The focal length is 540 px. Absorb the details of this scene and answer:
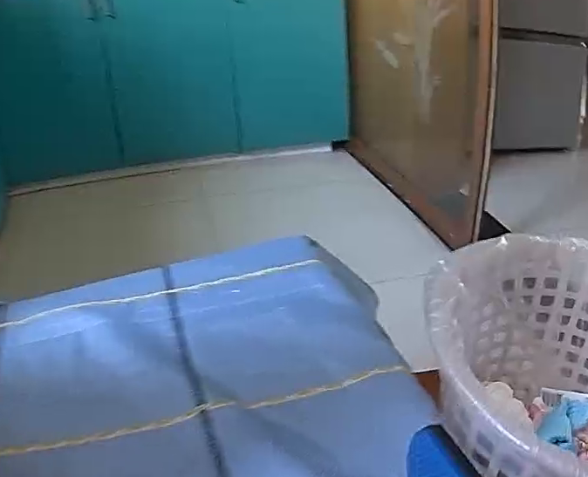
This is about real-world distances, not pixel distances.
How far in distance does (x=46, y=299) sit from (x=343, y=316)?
0.28 meters

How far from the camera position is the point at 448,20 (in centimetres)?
125.9

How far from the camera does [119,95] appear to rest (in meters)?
1.71

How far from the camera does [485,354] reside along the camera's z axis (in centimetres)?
48.2

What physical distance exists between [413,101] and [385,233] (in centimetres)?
40.3

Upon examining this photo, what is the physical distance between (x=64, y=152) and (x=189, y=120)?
0.46 m

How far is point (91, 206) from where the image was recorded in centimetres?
167.3

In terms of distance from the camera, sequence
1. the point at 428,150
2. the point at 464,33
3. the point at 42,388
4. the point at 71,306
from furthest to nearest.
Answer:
the point at 428,150 → the point at 464,33 → the point at 71,306 → the point at 42,388

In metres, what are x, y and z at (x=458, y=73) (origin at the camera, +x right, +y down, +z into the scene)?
(0.427, -0.414, 1.273)

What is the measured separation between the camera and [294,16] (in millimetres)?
1765

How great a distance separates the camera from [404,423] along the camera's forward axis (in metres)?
0.33

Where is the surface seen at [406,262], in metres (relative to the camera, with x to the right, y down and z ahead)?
(0.296, 0.060, 1.378)

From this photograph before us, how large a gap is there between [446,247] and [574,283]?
992 mm

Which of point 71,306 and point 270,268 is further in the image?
point 270,268

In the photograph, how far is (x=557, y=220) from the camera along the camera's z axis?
161.1 centimetres

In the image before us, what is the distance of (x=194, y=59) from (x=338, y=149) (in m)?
0.66

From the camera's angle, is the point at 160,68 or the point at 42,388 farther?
the point at 160,68

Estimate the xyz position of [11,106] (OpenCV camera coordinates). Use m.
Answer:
(-0.939, -0.471, 1.608)

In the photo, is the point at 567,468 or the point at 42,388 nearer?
the point at 567,468

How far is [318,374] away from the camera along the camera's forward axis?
37.8 centimetres

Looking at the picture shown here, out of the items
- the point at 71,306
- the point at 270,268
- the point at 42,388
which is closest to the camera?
the point at 42,388

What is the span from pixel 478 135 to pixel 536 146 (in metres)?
1.07

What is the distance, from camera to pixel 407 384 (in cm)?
36.6
